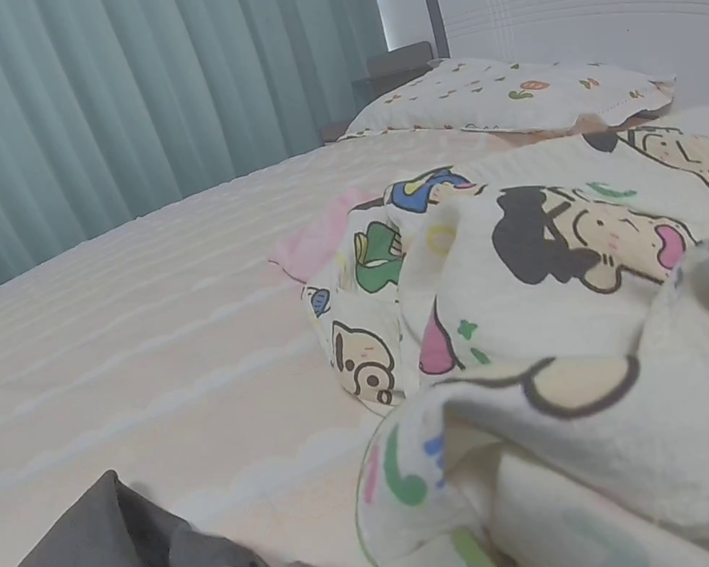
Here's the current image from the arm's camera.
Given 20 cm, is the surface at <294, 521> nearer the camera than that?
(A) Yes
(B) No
A
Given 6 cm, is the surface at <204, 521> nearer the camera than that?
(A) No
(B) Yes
A
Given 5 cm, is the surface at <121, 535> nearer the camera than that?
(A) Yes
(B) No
B
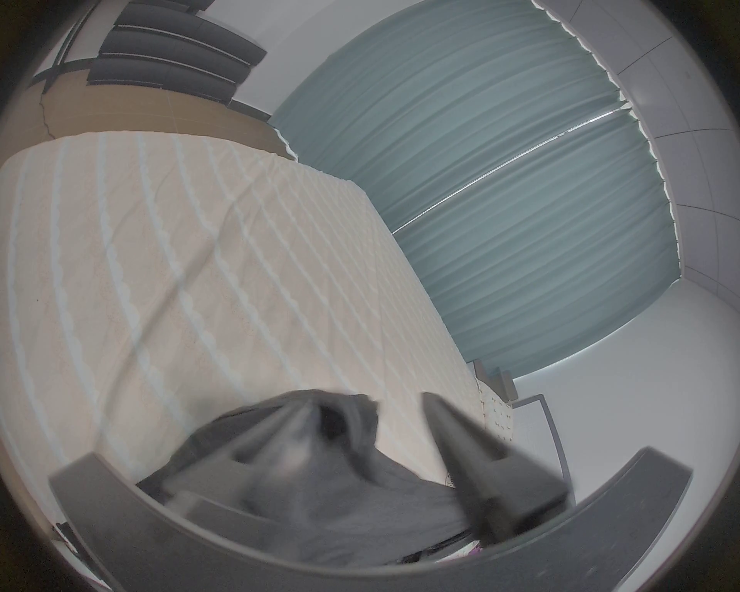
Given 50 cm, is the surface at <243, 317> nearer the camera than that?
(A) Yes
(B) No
A
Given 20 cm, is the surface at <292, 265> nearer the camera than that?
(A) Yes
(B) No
B
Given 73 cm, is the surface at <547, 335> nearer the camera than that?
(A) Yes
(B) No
B
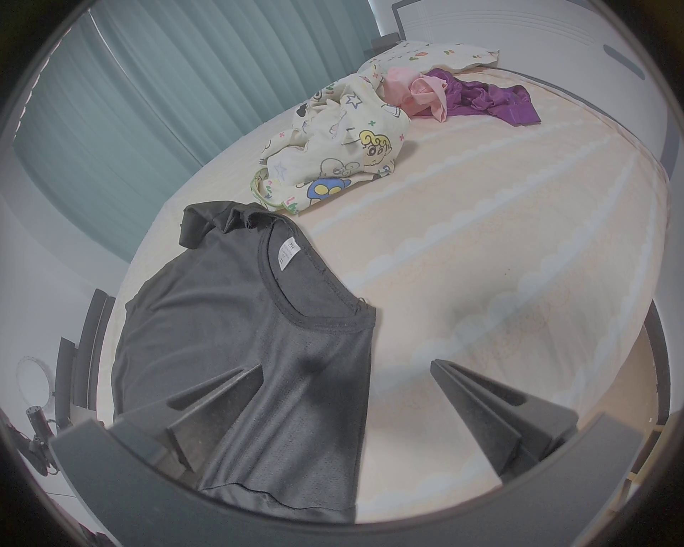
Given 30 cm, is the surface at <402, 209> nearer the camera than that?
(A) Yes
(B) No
A
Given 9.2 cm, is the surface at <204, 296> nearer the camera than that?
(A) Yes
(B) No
B
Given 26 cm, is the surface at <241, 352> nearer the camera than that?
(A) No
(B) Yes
B
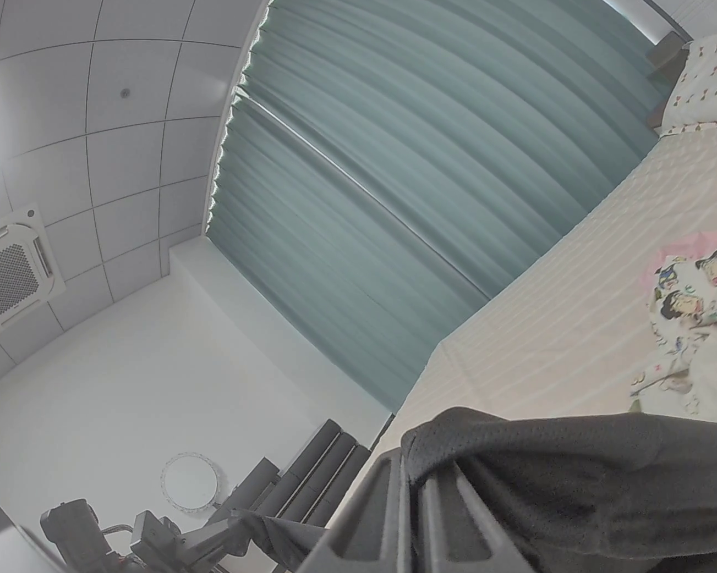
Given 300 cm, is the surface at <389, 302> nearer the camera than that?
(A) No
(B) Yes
B
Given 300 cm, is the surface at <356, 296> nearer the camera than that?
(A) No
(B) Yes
B
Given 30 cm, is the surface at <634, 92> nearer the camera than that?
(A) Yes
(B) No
B
